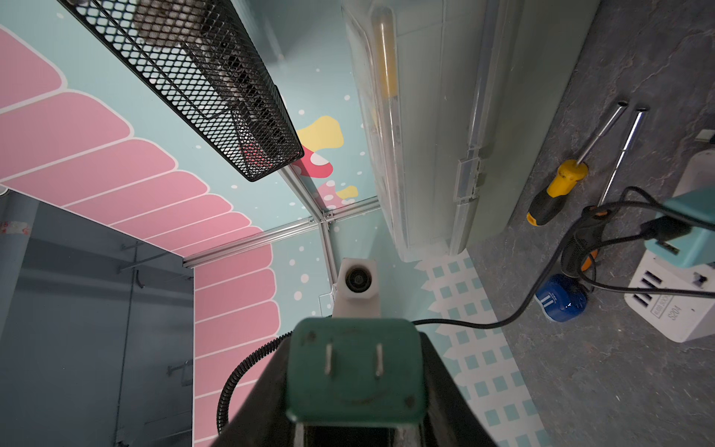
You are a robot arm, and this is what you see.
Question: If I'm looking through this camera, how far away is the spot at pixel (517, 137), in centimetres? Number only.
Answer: 31.4

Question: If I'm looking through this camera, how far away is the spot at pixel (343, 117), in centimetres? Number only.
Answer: 55.3

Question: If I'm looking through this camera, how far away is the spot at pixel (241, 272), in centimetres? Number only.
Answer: 91.0

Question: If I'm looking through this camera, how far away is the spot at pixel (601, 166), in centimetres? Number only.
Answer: 27.2

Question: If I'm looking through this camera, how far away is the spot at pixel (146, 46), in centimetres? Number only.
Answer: 19.2

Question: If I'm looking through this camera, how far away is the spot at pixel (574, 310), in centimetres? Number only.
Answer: 34.4

